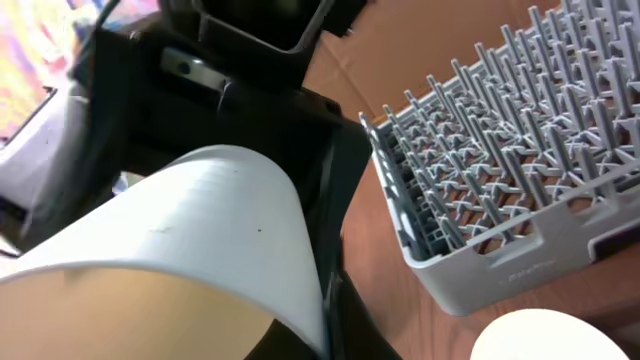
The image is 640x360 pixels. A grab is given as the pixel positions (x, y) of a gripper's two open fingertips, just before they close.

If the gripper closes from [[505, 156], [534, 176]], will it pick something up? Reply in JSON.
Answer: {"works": true}

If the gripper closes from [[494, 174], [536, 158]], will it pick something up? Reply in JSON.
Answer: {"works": true}

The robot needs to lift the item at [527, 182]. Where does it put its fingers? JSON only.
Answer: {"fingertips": [[494, 170], [536, 168]]}

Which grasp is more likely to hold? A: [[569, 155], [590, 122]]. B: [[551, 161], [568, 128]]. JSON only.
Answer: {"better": "B", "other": "slips"}

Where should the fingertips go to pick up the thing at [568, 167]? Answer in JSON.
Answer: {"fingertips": [[545, 161], [570, 128]]}

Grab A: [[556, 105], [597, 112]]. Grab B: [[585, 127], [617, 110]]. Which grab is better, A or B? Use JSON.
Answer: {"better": "B", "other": "misses"}

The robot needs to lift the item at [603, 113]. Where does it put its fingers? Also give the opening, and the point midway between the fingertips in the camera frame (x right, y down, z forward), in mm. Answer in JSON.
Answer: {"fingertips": [[587, 128], [610, 110]], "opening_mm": 32, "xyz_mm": [336, -70, 383]}

